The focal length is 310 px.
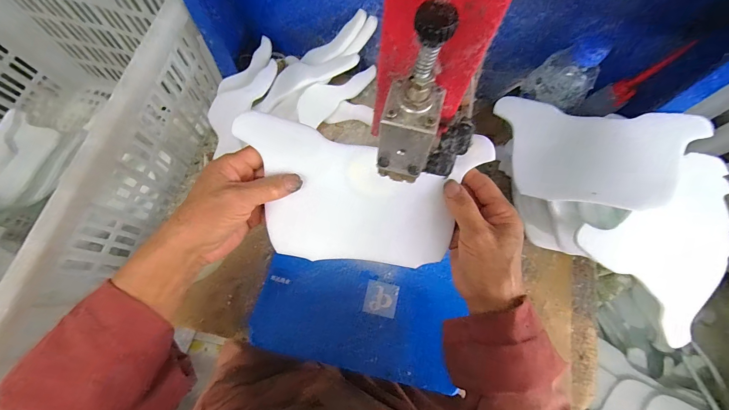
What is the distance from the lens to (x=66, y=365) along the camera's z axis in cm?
22.2

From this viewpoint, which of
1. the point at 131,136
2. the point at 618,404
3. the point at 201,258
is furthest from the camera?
the point at 618,404

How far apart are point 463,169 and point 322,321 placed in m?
0.29

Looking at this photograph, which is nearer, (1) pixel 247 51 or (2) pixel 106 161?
(2) pixel 106 161

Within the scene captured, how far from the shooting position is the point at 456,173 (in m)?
0.31

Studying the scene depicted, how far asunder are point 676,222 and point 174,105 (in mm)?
828

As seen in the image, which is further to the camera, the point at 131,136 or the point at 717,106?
the point at 717,106

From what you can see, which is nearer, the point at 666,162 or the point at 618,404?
the point at 666,162

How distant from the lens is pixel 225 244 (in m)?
0.29

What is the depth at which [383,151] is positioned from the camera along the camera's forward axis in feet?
0.74

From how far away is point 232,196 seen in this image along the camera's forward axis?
26.5cm

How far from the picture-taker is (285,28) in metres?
0.54

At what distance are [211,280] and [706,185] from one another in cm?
76.5

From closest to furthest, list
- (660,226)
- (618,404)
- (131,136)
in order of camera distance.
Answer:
(131,136) → (660,226) → (618,404)

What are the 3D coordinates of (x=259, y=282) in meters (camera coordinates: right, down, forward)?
(-0.153, 0.113, 0.454)

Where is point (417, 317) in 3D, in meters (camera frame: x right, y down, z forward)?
(0.075, 0.158, 0.438)

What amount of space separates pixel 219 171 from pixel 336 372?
0.35 m

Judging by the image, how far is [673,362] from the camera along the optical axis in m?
0.65

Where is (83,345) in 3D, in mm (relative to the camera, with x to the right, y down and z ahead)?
(-206, 103, 227)

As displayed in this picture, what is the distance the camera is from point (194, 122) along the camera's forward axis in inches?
22.60

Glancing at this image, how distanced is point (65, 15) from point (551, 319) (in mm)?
1041

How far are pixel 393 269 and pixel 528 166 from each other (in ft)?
0.78

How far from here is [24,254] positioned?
321 mm
